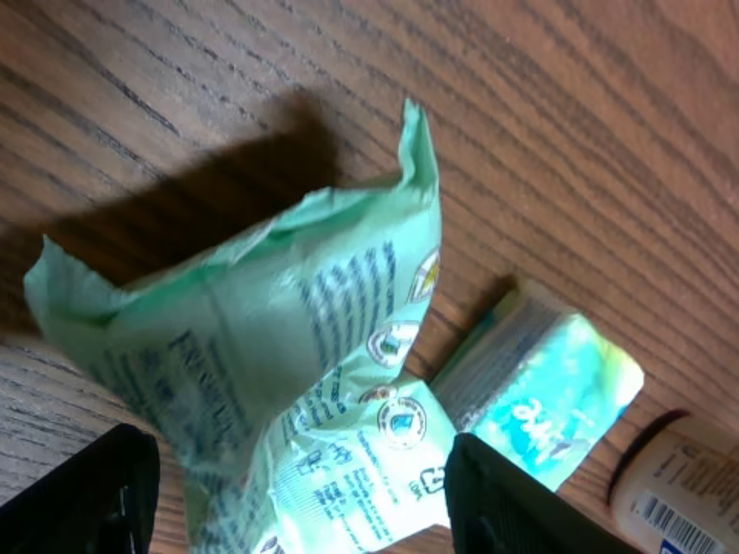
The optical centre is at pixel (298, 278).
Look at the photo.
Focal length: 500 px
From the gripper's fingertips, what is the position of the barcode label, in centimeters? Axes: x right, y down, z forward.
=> (16.5, 7.5, 11.5)
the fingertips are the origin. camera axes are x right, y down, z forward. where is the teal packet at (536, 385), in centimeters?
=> (6.7, -0.4, 4.1)
